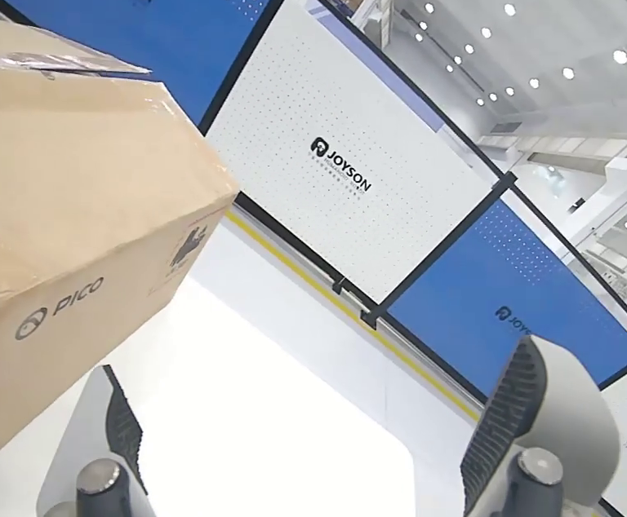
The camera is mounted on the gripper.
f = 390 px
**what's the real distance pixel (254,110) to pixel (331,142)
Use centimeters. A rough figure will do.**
roughly 46 cm

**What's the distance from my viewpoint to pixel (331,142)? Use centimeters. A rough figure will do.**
roughly 233 cm

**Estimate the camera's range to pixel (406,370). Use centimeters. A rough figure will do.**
roughly 223 cm

